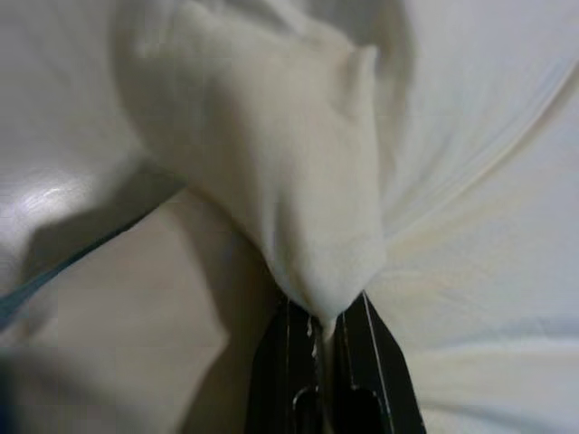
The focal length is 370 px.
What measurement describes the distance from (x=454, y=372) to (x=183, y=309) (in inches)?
3.23

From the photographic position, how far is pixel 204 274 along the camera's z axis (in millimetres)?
97

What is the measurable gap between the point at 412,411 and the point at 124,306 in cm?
7.1

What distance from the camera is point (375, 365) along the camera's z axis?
0.071 metres

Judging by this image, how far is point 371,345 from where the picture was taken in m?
0.074

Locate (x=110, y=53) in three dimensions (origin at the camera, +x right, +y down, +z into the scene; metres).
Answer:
(-0.080, -0.072, 0.161)

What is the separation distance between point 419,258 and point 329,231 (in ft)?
0.158

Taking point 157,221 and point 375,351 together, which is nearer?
point 375,351

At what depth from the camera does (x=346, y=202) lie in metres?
0.082

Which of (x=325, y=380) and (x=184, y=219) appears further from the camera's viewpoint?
(x=184, y=219)

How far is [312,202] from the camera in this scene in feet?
0.264

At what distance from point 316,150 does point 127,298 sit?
6.2 centimetres

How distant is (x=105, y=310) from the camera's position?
0.092 metres

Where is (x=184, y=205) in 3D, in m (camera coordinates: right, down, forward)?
(-0.031, -0.003, 0.106)

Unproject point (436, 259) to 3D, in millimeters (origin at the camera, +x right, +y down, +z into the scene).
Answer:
(46, 14, 116)

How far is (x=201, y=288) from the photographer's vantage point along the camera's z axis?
9.6cm

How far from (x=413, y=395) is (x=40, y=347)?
3.28 inches

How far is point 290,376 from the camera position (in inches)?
2.75

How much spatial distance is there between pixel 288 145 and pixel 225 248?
1.31 inches

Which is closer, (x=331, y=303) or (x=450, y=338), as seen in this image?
(x=331, y=303)

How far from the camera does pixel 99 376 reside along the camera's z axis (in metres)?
0.085
